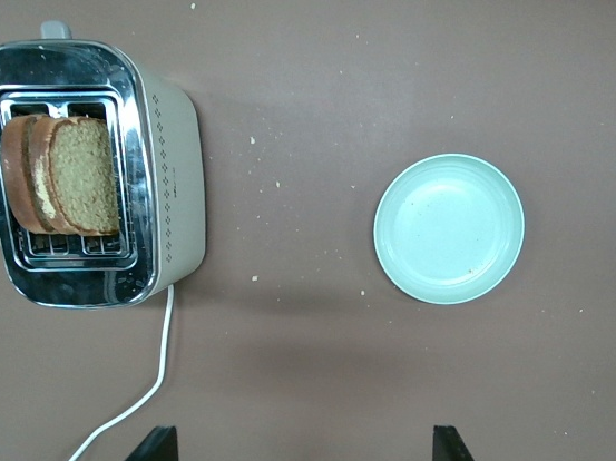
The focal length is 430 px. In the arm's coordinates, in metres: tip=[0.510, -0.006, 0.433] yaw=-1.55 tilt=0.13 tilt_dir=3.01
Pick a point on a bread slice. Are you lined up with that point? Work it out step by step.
Bread slice: at (69, 149)
Going straight down, the gripper lands at: (332, 250)
Error right in the image ≈ -0.220 m
Error up in the image ≈ 0.125 m
Image right, in the arm's axes = (cos(yaw), sin(yaw)) = (cos(-1.55), sin(-1.55)) = (0.021, -1.000)
Image up, in the arm's axes = (-sin(yaw), cos(yaw)) = (1.000, 0.021)
Move = error right × image right + error up × image up = -0.220 × (0.021, -1.000) + 0.125 × (1.000, 0.021) = (0.120, 0.223) m
Target = tip + move = (0.510, -0.006) + (0.120, 0.223) = (0.630, 0.217) m
Distance to move = √(0.120² + 0.223²) = 0.253 m
Lined up (within 0.02 m)? 0.253 ≥ 0.02, so no
